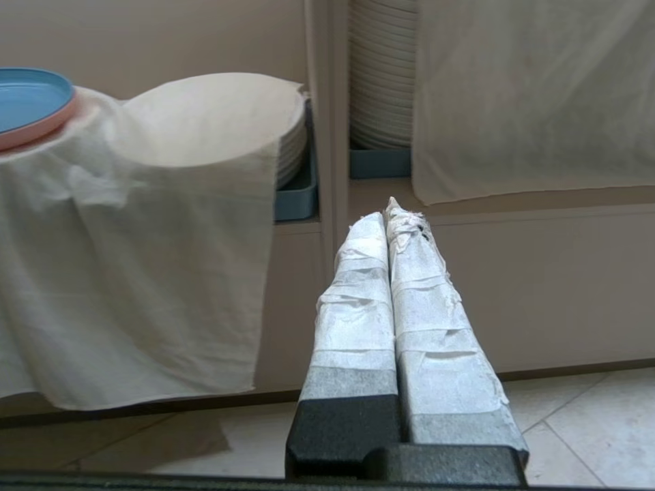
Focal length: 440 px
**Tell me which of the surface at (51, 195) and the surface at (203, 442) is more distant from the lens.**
the surface at (203, 442)

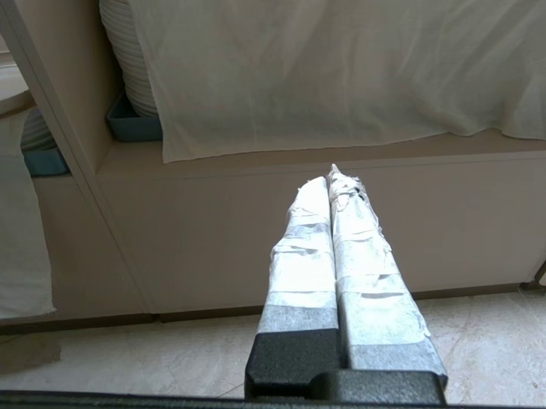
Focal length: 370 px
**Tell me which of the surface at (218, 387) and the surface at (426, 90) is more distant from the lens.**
the surface at (218, 387)

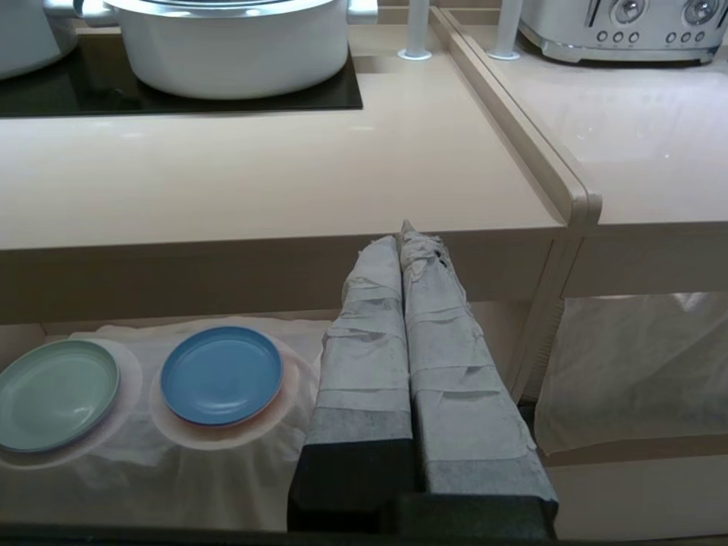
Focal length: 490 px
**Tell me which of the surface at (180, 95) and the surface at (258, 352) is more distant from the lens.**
the surface at (258, 352)

